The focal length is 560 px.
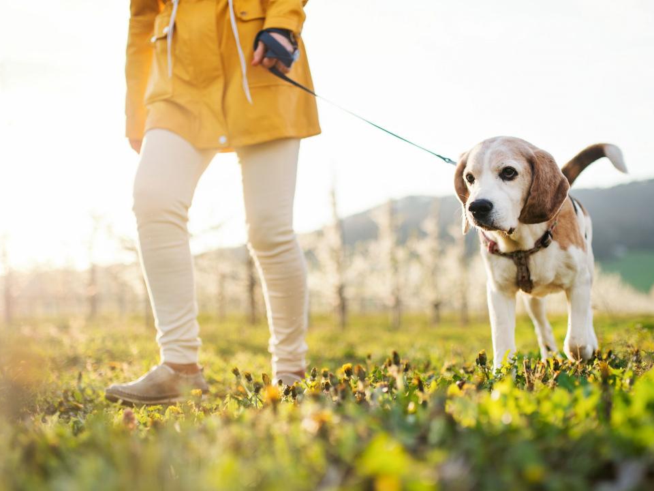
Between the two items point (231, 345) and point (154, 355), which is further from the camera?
point (231, 345)

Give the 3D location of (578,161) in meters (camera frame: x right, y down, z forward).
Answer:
(1.90, -0.63, 4.15)

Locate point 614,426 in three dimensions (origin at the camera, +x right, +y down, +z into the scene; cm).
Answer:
(86, 54, 163)

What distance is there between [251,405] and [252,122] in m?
1.81

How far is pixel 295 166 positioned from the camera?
12.9 feet

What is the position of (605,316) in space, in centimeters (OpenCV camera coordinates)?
(1592, 403, 3124)

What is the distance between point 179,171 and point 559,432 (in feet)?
9.21

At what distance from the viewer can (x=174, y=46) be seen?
3.80 m

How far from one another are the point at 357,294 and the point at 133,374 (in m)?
67.2

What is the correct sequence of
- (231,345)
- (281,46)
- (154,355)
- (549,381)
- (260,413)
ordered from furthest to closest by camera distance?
(231,345), (154,355), (281,46), (549,381), (260,413)

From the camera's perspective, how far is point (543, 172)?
137 inches

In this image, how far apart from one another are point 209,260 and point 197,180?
106ft

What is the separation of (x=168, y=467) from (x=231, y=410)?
1146 millimetres

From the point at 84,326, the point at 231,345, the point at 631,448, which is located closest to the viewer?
the point at 631,448

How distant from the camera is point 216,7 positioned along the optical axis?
152 inches

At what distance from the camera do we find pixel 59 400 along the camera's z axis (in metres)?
3.95

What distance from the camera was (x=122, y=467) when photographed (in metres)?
1.54

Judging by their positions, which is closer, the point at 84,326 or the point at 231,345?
the point at 231,345

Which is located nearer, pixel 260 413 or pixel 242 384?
pixel 260 413

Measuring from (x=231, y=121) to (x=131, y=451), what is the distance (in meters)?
2.52

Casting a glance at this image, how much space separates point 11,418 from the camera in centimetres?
334

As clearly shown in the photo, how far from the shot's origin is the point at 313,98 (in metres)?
4.03

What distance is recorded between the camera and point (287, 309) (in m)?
3.98
